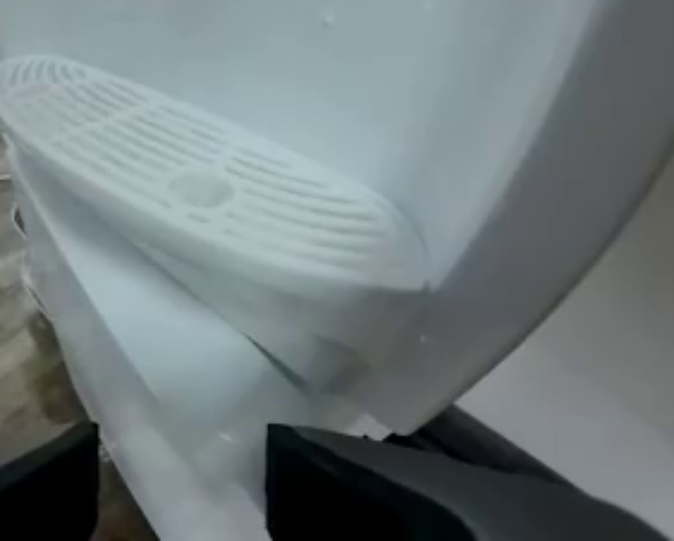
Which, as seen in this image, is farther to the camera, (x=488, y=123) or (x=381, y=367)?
(x=381, y=367)

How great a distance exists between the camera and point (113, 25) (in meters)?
0.122

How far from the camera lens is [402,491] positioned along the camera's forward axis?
0.065 meters

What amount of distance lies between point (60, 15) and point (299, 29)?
14.4 centimetres

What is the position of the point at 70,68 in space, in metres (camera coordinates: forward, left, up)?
(0.134, 0.126, 0.107)

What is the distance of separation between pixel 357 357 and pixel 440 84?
3.21 inches

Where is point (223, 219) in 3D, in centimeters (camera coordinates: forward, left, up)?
(9.1, 2.9, 1.3)

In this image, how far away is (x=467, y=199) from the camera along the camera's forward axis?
9.5cm

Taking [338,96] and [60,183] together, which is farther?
[338,96]

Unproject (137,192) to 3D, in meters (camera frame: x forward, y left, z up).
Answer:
(0.086, 0.052, 0.021)

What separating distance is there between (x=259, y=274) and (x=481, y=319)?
0.187ft

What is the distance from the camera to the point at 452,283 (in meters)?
0.096

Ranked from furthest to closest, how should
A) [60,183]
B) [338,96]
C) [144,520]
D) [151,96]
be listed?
[144,520], [151,96], [338,96], [60,183]

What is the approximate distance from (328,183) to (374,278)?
1.59 inches

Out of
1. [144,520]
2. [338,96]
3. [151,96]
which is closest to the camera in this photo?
[338,96]

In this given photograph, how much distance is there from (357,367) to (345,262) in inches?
1.69

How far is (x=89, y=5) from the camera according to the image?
0.391 ft

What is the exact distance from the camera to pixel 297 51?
10.6 cm

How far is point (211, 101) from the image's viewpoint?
0.127 m

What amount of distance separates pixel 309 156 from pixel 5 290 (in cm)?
65.4

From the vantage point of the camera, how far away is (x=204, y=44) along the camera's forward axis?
115 millimetres

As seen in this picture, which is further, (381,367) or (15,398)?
(15,398)

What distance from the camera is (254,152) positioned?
0.395 feet
